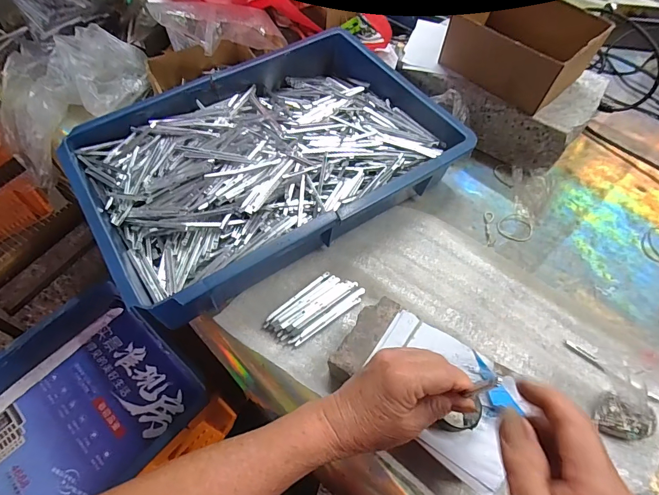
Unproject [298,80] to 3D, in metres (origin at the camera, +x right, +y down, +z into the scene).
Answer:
(-0.047, -0.246, 0.570)

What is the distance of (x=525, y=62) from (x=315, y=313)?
36.8cm

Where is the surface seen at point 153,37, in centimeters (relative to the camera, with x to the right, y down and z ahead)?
(-28.8, -34.2, 61.2)

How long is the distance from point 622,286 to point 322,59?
1.572 ft

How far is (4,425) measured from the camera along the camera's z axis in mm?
555

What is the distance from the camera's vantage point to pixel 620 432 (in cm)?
37.5

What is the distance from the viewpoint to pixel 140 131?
47.0 cm

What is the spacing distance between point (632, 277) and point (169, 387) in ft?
2.14

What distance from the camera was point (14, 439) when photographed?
1.806 feet

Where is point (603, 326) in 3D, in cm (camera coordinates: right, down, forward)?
(28.9, 8.4, 44.1)

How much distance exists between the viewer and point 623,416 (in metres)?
0.38

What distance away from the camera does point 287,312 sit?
1.350ft

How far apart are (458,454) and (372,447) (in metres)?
0.09

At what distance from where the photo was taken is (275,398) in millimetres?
395

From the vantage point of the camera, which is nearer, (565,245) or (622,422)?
(622,422)

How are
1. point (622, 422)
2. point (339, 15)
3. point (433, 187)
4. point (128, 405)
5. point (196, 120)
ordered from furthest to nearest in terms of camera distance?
point (339, 15)
point (128, 405)
point (433, 187)
point (196, 120)
point (622, 422)

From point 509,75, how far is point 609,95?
10.81 inches

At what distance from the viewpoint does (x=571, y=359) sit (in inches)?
16.46

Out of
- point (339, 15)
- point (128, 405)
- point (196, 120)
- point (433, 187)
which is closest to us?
point (196, 120)

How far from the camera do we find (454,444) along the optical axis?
1.088ft

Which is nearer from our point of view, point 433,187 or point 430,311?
point 430,311

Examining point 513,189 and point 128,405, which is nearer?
point 513,189

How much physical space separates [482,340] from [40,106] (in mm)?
636
